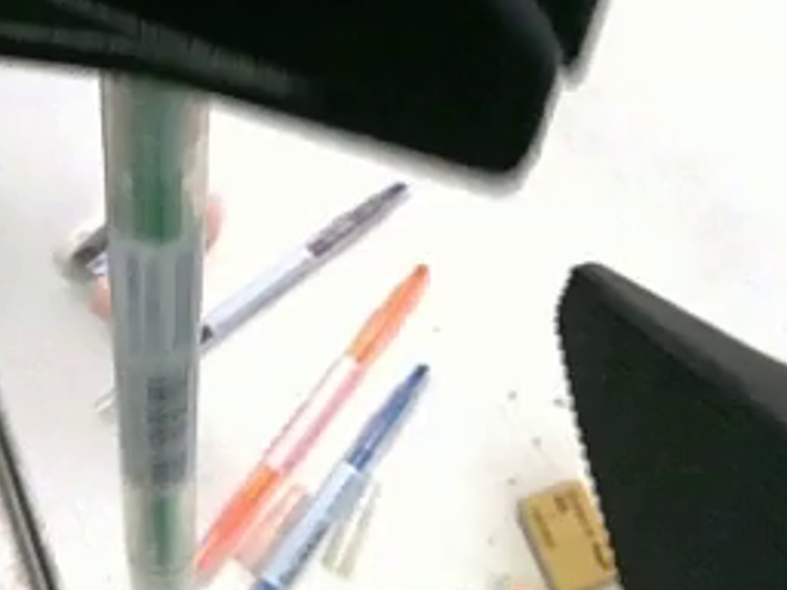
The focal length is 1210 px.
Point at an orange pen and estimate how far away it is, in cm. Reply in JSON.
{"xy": [315, 413], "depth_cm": 43.6}
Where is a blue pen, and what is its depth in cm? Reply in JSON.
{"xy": [342, 487], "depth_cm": 42.0}
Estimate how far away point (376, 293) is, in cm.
45.5
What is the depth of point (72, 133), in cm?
53.0
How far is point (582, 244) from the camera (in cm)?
44.2
